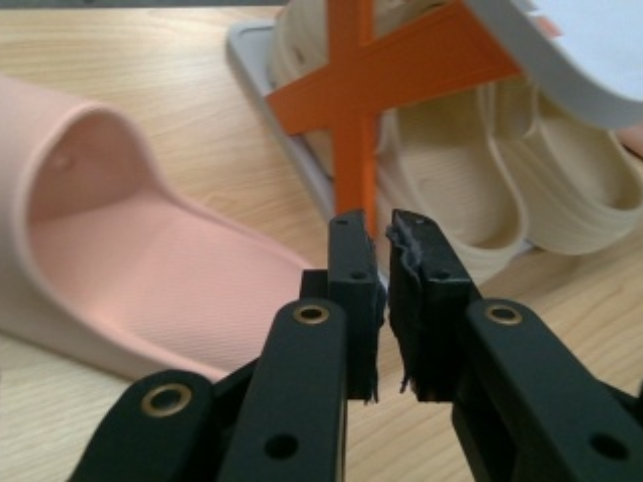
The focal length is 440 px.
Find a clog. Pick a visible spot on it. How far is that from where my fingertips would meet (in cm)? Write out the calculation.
Where the fingertips would meet: at (374, 248), depth ≈ 11.2 cm
Clog: at (65, 252), depth ≈ 19.8 cm
Ahead = object depth - fingertip depth = 19.8 - 11.2 = 8.6 cm
Right of the fingertips ≈ -13.3 cm
Down from the fingertips ≈ 0.3 cm
Distance = √(ahead² + right² + down²) = √(8.6² + (-13.3)² + 0.3²) = 15.8 cm
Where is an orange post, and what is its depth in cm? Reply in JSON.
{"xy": [441, 55], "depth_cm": 16.7}
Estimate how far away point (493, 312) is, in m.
0.08
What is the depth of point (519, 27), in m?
0.14
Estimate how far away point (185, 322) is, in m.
0.20
